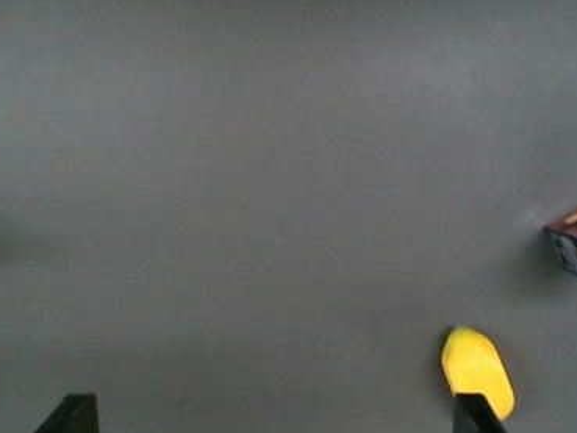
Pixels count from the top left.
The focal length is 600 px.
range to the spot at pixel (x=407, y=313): 20.9 in
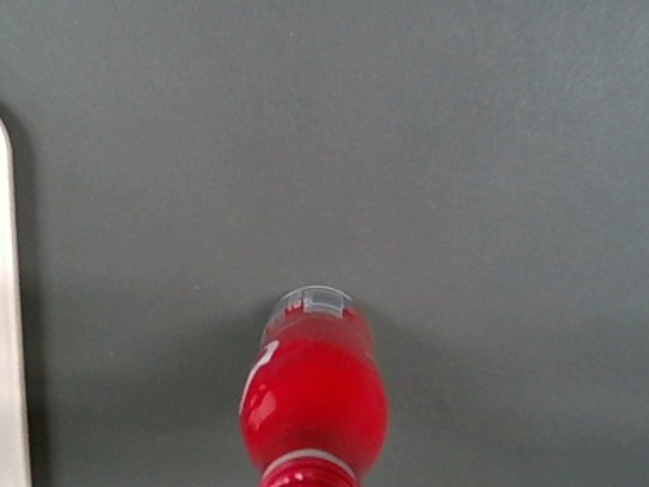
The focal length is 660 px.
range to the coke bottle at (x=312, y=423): 8.0 in
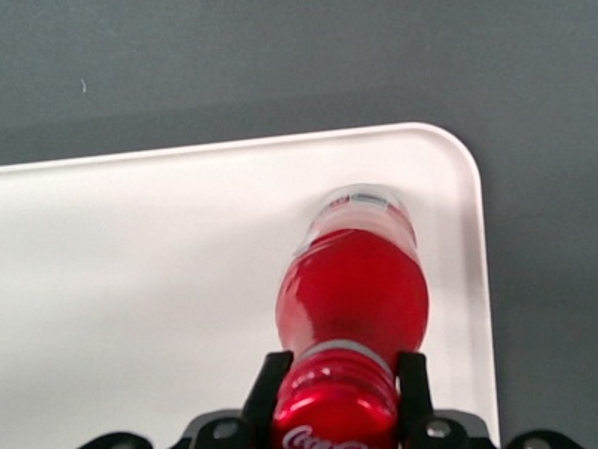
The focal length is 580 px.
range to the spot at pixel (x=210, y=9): 11.4 in
